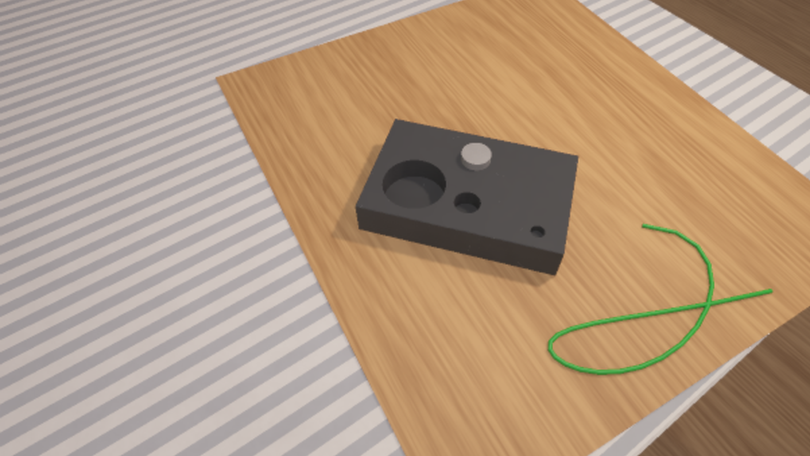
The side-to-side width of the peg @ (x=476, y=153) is 22 millimeters.
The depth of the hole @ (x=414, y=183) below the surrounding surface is 19 millimeters.
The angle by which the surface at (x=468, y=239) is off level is 89 deg.
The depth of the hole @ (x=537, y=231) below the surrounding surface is 6 millimeters.
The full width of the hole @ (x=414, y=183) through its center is 47 millimeters.
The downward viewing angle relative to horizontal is 54 deg.
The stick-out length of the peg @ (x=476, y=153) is 7 millimeters.
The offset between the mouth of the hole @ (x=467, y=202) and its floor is 13 millimeters.
